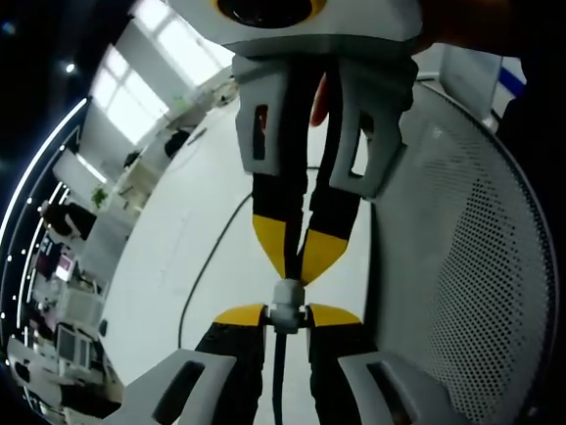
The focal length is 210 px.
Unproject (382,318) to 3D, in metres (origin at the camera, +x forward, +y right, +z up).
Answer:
(0.237, 0.137, -0.148)

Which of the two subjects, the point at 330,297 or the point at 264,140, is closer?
the point at 264,140

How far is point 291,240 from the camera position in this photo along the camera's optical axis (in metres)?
0.111

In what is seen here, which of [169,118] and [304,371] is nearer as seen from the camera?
[304,371]

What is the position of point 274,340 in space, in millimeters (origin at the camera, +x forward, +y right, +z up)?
(300, -15, -213)

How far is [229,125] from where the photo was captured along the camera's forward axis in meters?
0.978

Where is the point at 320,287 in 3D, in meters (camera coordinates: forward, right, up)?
(0.318, 0.061, -0.122)

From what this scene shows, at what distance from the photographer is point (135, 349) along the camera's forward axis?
0.436 meters

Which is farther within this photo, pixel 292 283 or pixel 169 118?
pixel 169 118

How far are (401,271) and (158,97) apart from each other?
3248mm

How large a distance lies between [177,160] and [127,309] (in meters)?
0.902

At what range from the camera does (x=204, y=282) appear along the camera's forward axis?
0.451 m

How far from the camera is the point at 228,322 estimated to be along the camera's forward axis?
0.080 meters

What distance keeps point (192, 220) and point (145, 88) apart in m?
2.937

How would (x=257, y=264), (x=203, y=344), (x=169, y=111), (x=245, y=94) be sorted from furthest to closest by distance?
1. (x=169, y=111)
2. (x=257, y=264)
3. (x=245, y=94)
4. (x=203, y=344)

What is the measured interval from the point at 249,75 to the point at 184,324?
51.5cm

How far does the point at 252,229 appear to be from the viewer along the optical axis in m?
0.470

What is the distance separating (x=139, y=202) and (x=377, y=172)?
4.647 meters

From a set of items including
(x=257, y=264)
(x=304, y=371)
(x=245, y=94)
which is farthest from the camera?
(x=257, y=264)

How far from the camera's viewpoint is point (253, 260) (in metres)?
0.417

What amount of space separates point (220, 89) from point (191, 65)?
1284 millimetres

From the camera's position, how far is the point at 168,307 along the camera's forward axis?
46.3 centimetres

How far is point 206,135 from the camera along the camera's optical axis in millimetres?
1099
